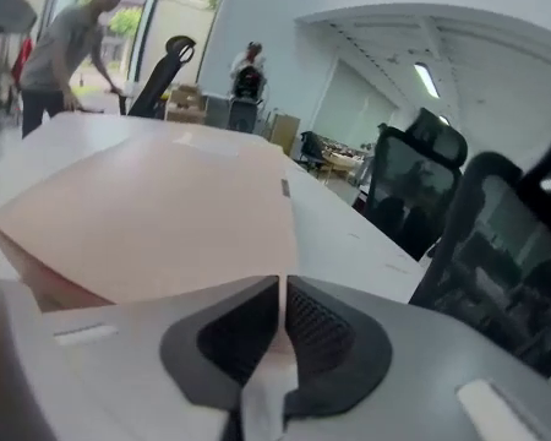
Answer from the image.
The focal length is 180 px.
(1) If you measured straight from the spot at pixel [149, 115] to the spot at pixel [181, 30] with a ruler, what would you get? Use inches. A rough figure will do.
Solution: Looks like 88 inches.
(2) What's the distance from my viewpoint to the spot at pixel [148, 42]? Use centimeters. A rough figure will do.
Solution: It's 152 centimeters away.
